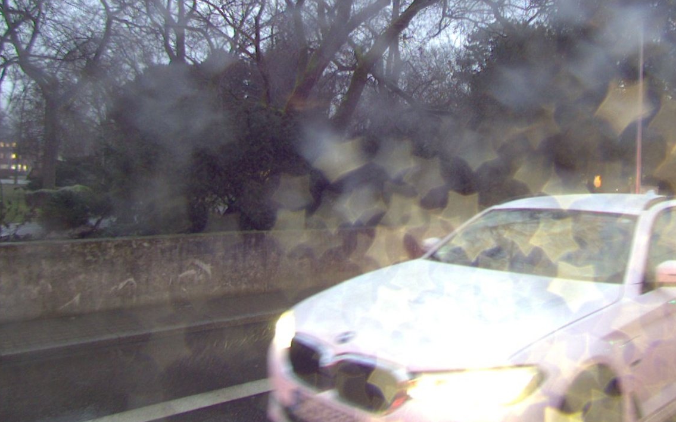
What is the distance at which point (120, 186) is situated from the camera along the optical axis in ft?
27.2

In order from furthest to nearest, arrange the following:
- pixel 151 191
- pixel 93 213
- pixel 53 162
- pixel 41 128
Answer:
pixel 53 162, pixel 41 128, pixel 93 213, pixel 151 191

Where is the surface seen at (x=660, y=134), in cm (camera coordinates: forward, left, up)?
(1830, -1010, 232)

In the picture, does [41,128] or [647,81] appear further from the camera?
[41,128]

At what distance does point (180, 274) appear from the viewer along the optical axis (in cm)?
712

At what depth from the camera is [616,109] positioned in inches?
710

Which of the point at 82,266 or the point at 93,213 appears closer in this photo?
the point at 82,266

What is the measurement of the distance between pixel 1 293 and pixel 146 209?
2.94m

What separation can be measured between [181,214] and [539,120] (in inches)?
363

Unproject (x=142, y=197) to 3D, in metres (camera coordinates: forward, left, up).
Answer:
(8.65, 2.85, 0.20)

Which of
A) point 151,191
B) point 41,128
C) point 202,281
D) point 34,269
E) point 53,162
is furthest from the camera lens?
point 53,162

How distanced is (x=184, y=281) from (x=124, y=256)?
2.63 feet

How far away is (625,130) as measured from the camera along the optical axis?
718 inches

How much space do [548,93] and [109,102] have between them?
23658 millimetres

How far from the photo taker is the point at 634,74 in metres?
17.5

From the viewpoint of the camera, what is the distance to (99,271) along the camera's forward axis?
6.50 m

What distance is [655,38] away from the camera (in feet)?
62.4

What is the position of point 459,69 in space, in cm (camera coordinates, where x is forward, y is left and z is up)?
(2187, -455, 510)

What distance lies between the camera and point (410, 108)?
24.2 m

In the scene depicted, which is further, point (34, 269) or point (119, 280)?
point (119, 280)

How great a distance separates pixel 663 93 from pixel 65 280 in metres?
18.3

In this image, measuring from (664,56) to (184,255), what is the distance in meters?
18.5

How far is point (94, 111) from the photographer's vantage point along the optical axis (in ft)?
93.6
